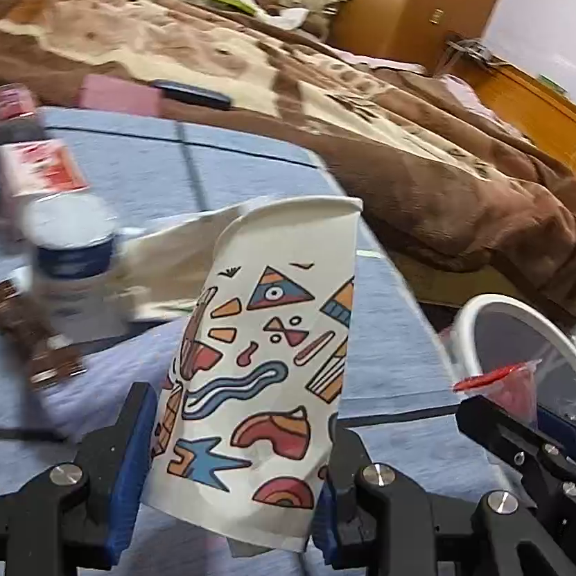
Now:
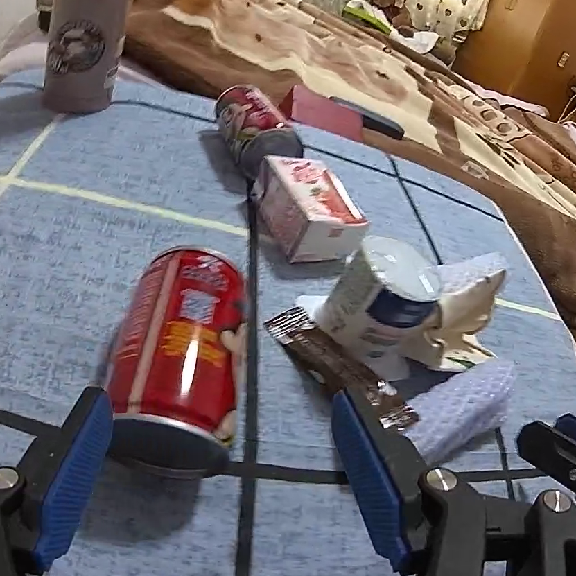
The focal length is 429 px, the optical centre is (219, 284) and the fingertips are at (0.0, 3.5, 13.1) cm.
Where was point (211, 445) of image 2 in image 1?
out of view
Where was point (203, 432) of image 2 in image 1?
out of view
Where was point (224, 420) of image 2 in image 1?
out of view
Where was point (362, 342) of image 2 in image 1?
[46, 301]
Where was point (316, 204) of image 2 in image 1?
[35, 179]
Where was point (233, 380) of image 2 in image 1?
out of view
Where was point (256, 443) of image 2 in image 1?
out of view
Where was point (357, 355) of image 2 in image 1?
[44, 314]
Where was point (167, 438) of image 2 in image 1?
out of view
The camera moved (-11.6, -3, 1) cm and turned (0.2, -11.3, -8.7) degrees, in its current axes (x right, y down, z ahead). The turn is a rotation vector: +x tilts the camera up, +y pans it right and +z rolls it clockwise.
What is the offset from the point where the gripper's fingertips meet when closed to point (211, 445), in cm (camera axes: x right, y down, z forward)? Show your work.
In image 1: out of view, so can't triangulate
Estimated depth ~ 13.1 cm
Right of the camera ~ -0.3 cm
Down from the camera ~ 5.2 cm
Offset = (right, down, depth) - fingertips = (-0.3, 5.2, 13.1) - (0.0, 3.5, 13.1) = (-0.3, 1.7, 0.0) cm
Between the fingers? maybe
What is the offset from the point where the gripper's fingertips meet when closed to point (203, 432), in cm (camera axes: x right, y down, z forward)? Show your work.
In image 1: out of view, so can't triangulate
Estimated depth ~ 12.8 cm
Right of the camera ~ -0.5 cm
Down from the camera ~ 4.6 cm
Offset = (right, down, depth) - fingertips = (-0.5, 4.6, 12.8) - (0.0, 3.5, 13.1) = (-0.5, 1.1, -0.3) cm
Between the fingers? maybe
